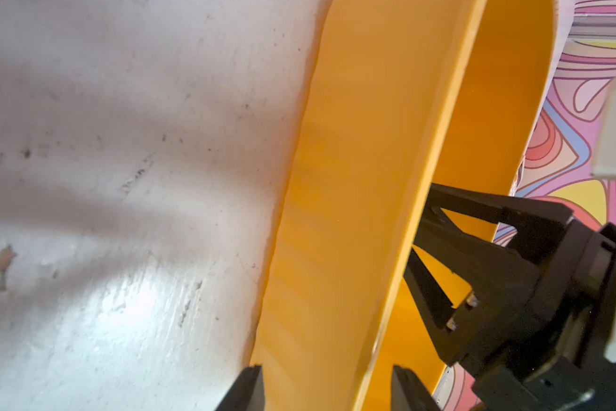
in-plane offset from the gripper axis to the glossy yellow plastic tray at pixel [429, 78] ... 2.9 cm right, 7.8 cm up
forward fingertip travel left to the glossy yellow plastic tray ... 3.3 cm
